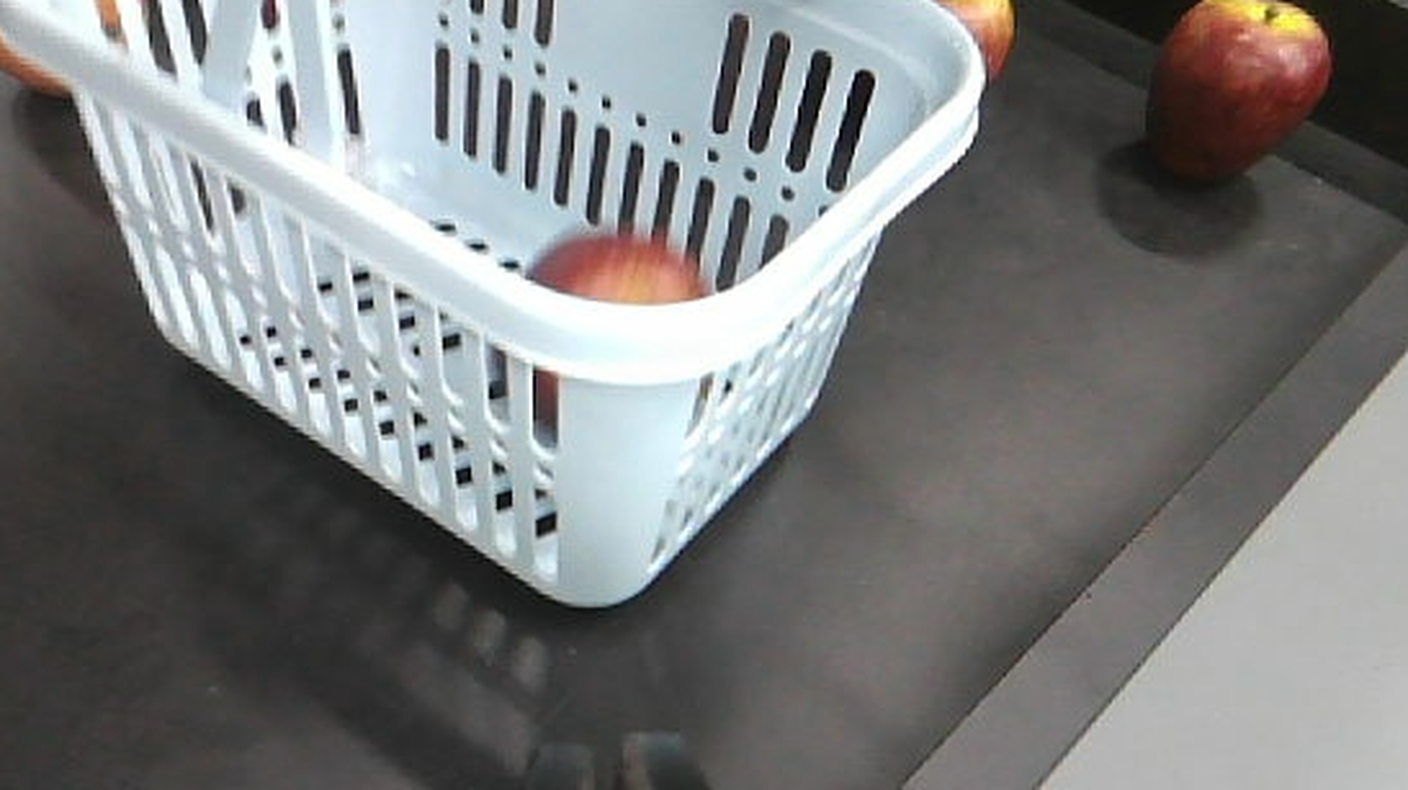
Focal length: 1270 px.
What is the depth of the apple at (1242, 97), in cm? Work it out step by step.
Actual span: about 7.0 cm
Edge pixels: (1174, 28), (1283, 138)
Span in the image = sqrt((1283 - 1174)^2 + (138 - 28)^2) = 155 px
Depth = focal length * actual span / span in the image = 1270 * 7.0 / 155 = 57.4 cm
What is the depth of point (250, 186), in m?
0.33
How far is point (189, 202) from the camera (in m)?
0.38
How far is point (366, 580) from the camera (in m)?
0.43
